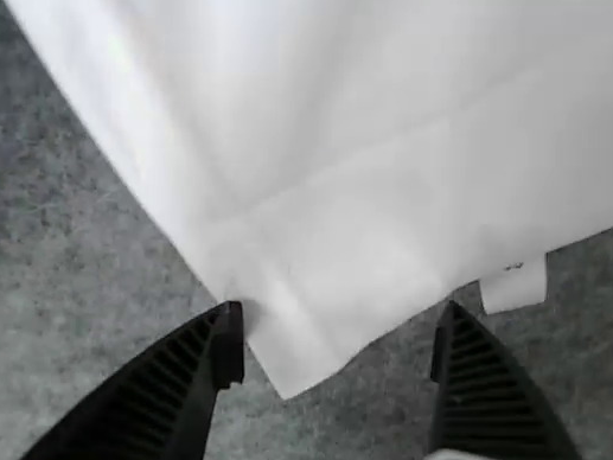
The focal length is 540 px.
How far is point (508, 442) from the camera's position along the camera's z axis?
0.272ft

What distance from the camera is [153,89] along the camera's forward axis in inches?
4.30

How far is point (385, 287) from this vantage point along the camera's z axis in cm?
13.4

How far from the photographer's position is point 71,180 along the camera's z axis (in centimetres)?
11.7

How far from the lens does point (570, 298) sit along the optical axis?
13.9 centimetres

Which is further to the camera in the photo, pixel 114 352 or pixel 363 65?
pixel 114 352

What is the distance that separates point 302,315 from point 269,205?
1.22 inches

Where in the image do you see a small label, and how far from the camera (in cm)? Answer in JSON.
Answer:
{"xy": [515, 286], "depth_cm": 13.5}

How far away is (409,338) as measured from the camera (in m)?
0.143

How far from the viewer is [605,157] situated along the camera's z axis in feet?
0.401

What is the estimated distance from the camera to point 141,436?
8.4 centimetres

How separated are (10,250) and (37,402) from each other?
0.048 metres

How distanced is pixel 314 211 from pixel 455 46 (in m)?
0.045

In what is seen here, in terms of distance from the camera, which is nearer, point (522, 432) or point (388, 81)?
point (522, 432)

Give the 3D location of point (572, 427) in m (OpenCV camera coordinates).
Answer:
(0.075, 0.056, 0.160)

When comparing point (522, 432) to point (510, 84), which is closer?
point (522, 432)

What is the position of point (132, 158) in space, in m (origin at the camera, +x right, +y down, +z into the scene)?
(-0.038, -0.016, 0.116)

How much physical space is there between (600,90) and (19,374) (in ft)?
0.508
